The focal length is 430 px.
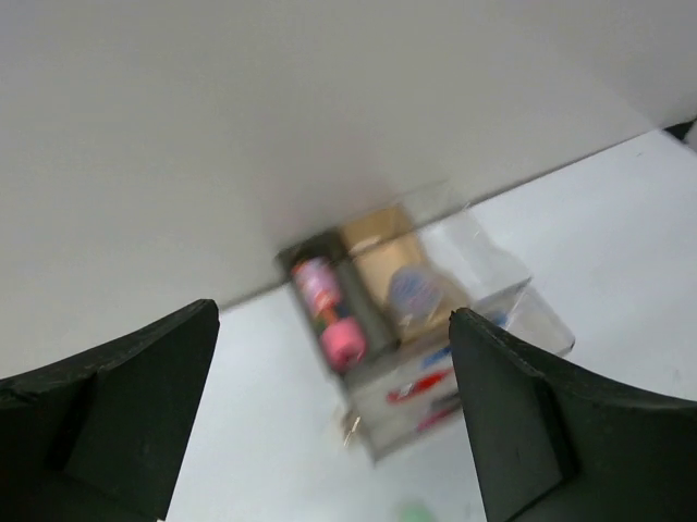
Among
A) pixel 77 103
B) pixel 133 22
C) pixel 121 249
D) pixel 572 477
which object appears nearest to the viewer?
pixel 572 477

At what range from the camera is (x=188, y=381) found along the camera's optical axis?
125mm

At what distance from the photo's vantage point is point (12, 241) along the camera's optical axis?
1.044ft

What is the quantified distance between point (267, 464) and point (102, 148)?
318 mm

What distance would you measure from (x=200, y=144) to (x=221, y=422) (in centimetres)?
28.3

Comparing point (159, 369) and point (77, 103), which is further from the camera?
point (77, 103)

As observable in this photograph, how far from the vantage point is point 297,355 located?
1.576 ft

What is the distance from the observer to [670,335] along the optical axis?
466mm

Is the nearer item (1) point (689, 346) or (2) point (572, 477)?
(2) point (572, 477)

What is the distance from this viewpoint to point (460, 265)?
1.744 feet

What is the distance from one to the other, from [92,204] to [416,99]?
0.950 ft

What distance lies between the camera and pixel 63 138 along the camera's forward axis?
0.277 metres

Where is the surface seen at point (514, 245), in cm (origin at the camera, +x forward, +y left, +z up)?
(54.3, -21.2, 2.5)

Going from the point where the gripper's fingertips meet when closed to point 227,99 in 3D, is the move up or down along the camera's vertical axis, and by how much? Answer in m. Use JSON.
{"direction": "up", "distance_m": 0.137}

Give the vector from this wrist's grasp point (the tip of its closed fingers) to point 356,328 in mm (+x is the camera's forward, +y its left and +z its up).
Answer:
(290, -14, -49)

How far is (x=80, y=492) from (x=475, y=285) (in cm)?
48.3

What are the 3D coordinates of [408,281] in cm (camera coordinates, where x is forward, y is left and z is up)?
(47.1, -6.6, -1.8)

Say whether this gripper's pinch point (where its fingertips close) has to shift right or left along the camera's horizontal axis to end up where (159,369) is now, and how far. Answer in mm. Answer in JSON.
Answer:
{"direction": "left", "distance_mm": 41}

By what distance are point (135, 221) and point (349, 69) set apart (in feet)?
0.707

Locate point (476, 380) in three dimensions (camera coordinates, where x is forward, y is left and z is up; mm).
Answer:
(117, -35, -32)

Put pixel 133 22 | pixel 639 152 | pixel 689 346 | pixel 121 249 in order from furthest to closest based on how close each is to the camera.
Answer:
pixel 639 152
pixel 689 346
pixel 121 249
pixel 133 22

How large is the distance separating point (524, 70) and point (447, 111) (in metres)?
0.091

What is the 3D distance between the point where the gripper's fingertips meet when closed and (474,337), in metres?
0.051

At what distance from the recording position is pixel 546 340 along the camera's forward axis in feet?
1.546

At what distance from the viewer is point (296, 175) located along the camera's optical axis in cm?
40.2

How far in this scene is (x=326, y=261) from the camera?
0.490m

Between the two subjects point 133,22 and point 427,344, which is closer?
point 133,22
